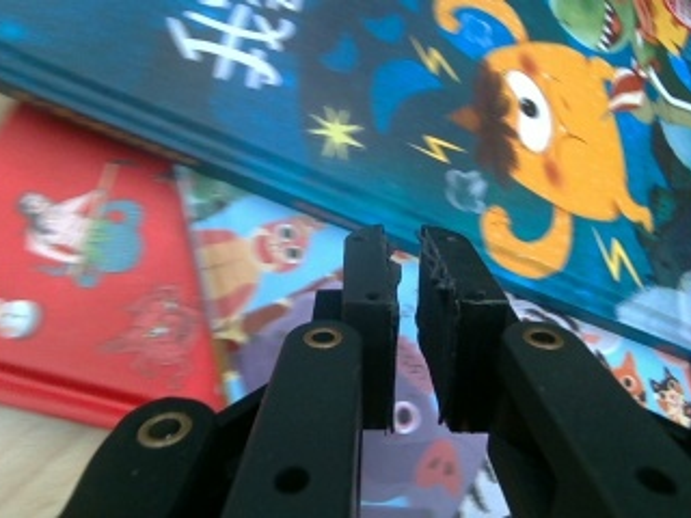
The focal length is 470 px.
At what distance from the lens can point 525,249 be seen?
6.21 inches

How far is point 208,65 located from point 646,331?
173 mm

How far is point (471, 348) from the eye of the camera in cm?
7.8

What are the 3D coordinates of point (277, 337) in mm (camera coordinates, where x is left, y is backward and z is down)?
(19, -130, 22)

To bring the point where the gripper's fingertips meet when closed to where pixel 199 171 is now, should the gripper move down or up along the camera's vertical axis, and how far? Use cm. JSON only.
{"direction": "up", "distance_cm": 2.7}

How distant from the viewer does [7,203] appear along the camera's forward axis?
0.417 feet

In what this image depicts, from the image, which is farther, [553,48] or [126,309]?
[553,48]

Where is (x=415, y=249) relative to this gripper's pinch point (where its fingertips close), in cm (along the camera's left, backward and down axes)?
(-0.9, -3.1, -0.5)

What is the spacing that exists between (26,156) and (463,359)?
0.13 m

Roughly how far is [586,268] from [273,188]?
113 mm

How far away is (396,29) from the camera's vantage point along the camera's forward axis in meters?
0.17

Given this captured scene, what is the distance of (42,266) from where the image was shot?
125mm

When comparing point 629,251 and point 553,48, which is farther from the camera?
point 553,48

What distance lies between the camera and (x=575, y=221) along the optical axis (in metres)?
0.17

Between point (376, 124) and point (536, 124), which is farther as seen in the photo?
point (536, 124)

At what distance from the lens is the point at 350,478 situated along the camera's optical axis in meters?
0.05

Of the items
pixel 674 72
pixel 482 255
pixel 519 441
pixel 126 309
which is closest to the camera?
pixel 519 441

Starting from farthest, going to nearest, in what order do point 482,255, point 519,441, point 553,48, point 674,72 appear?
1. point 674,72
2. point 553,48
3. point 482,255
4. point 519,441

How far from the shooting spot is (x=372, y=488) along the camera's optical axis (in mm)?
126

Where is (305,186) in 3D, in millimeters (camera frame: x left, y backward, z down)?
(12, -138, -21)

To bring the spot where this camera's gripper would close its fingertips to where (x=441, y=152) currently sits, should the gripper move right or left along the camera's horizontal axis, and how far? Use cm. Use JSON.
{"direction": "right", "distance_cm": 2.0}

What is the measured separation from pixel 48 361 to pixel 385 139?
11.4 centimetres

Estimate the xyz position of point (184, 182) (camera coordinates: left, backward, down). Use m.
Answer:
(0.046, -0.135, -0.022)

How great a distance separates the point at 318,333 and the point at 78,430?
90 mm

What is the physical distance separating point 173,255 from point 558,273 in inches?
4.92

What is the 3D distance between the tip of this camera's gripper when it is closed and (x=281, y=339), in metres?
0.04

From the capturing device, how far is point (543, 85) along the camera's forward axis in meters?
0.18
